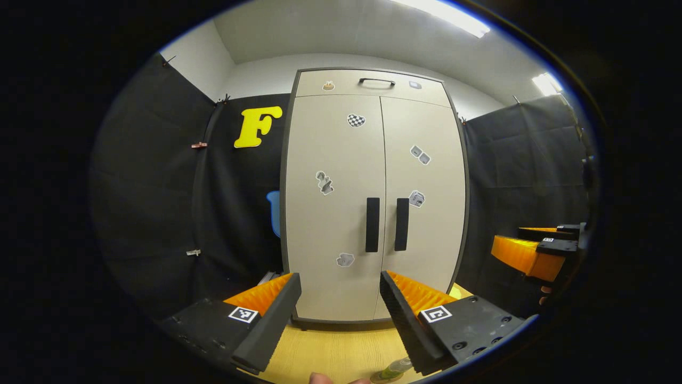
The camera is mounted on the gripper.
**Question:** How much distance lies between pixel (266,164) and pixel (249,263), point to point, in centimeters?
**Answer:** They're about 70.6 cm apart.

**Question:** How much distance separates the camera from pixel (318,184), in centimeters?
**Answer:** Estimated at 40.6 cm.

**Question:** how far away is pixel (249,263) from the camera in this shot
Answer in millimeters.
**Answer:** It's 871 mm away.

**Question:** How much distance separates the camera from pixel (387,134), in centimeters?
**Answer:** Estimated at 40.4 cm.

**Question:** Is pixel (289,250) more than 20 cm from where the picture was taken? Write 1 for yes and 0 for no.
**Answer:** 1

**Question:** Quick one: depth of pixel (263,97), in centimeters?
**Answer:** Maybe 99.2 cm.

